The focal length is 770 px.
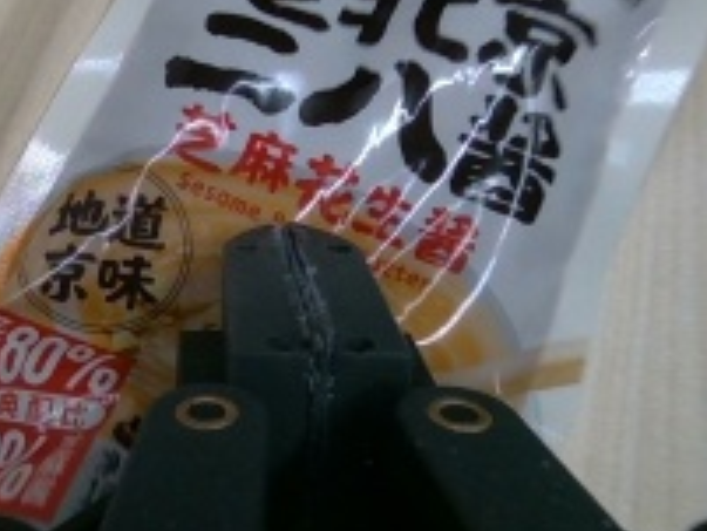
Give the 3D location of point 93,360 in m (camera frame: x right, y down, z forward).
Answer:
(-0.035, 0.013, 0.098)

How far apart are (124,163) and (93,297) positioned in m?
0.019

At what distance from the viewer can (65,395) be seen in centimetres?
9.7

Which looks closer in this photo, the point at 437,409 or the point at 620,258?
the point at 437,409

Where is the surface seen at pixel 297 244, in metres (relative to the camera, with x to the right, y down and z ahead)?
(-0.007, -0.003, 0.090)

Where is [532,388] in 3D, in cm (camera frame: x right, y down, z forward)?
(2.4, 1.7, 11.1)

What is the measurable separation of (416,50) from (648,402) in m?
0.066

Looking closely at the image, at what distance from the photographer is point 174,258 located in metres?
0.095

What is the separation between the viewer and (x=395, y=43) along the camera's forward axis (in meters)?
0.110

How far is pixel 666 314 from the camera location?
13.5cm

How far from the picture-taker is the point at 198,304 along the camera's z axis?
91mm

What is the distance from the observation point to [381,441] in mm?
75

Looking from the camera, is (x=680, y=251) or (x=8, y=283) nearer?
(x=8, y=283)

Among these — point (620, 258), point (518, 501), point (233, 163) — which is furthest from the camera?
point (620, 258)

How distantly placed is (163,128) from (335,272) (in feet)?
0.115

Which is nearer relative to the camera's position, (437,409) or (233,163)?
(437,409)

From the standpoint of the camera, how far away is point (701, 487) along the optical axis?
0.128m

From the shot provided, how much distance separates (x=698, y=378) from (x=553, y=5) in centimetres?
6.4

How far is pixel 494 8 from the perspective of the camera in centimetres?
11.3

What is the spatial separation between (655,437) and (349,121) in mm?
72

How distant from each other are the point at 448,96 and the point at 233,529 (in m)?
0.066

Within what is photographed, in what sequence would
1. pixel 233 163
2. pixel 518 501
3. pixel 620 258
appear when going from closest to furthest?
pixel 518 501 < pixel 233 163 < pixel 620 258

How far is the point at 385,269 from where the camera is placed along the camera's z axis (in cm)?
9.5
